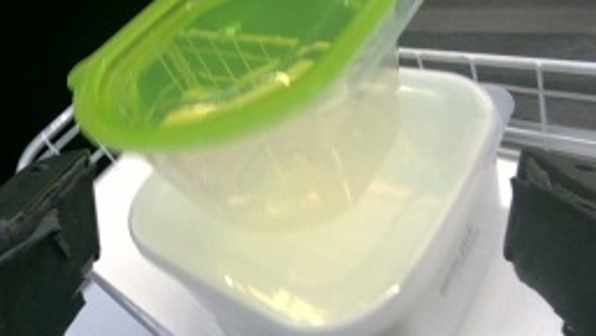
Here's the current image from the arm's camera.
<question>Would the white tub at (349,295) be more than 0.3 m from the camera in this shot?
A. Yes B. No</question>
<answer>B.</answer>
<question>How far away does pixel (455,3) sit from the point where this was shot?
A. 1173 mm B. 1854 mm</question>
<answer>B.</answer>
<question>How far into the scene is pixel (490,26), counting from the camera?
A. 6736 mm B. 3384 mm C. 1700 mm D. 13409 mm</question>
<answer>C.</answer>
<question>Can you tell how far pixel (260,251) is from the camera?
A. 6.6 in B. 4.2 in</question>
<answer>A.</answer>
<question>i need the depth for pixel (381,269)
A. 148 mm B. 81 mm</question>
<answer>A.</answer>
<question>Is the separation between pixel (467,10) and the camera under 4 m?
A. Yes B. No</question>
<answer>A.</answer>
